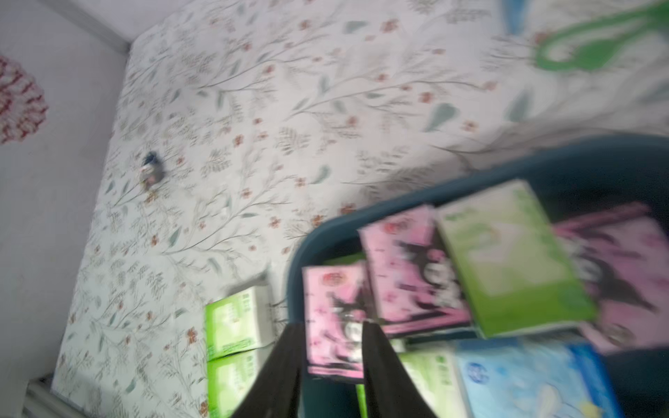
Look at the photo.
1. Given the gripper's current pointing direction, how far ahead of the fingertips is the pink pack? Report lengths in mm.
55 mm along the approach axis.
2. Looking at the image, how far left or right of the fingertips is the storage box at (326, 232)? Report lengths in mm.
About 5 mm to the left.
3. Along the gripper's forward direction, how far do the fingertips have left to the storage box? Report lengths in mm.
91 mm in the pointing direction.
